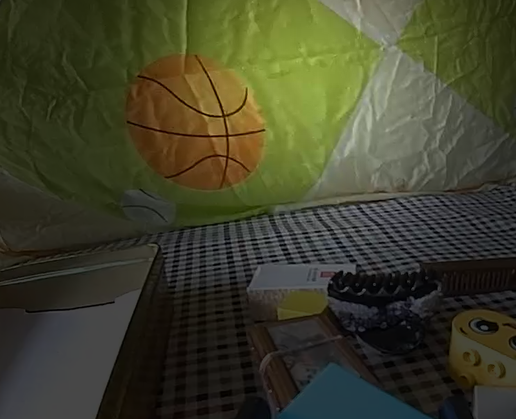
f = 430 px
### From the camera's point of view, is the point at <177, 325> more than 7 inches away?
Yes

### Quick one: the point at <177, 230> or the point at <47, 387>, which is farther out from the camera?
The point at <177, 230>

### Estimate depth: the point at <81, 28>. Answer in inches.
15.9 inches

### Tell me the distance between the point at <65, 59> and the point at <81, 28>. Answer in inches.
1.4 inches

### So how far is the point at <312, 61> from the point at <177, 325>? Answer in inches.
13.0 inches

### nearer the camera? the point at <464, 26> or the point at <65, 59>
The point at <65, 59>

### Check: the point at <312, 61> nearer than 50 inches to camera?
Yes

